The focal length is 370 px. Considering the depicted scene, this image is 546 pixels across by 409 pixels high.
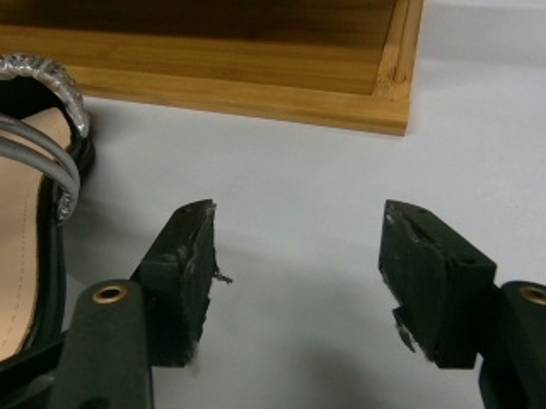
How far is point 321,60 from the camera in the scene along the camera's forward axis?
0.789ft

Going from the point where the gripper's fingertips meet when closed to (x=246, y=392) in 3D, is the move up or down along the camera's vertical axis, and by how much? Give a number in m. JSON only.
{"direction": "down", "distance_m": 0.055}

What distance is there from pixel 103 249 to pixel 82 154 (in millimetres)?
58

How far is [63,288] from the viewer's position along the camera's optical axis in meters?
0.107

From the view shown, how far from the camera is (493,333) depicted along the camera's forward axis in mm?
69

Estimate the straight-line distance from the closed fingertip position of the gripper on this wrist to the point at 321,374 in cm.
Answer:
5.2

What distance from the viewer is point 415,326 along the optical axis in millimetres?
83

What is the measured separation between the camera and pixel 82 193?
18.6 centimetres

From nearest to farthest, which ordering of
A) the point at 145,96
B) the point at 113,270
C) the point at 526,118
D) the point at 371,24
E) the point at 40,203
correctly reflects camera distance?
the point at 40,203 → the point at 113,270 → the point at 526,118 → the point at 145,96 → the point at 371,24

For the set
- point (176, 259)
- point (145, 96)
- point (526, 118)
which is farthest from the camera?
point (145, 96)

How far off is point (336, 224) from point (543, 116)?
0.132 meters

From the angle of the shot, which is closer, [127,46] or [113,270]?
[113,270]

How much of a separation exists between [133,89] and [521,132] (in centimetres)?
22.0

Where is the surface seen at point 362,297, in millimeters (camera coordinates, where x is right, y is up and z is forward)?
(33, -35, 139)

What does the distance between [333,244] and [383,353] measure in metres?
0.046

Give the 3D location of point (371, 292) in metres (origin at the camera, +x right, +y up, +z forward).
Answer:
(0.037, -0.033, 0.140)

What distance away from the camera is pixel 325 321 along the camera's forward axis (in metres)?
0.134

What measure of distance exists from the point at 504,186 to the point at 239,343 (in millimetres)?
134

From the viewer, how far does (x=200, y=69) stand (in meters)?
0.247

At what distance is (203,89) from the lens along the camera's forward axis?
0.727 ft

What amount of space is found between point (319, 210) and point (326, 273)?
3.2 centimetres

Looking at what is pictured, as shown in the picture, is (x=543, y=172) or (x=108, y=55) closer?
(x=543, y=172)

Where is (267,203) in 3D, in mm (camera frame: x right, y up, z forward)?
(-3, 0, 172)

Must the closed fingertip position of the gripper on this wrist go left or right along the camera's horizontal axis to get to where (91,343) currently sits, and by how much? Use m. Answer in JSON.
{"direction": "left", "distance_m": 0.033}

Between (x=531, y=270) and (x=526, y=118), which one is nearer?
(x=531, y=270)

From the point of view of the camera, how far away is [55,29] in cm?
31.2

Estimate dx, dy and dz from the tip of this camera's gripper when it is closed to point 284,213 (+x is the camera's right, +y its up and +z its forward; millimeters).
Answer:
(-2, 2, 55)
